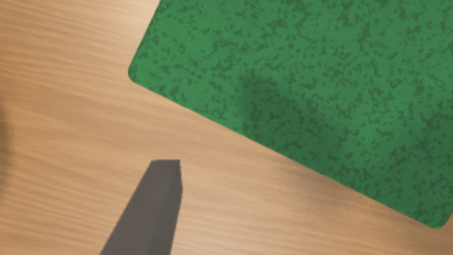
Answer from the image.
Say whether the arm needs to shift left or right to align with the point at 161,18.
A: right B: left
B
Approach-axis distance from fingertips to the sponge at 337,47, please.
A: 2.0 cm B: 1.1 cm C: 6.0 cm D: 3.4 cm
C
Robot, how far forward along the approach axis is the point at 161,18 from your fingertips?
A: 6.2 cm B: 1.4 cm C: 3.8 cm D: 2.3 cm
A
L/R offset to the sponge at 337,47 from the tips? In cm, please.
right by 0.5 cm
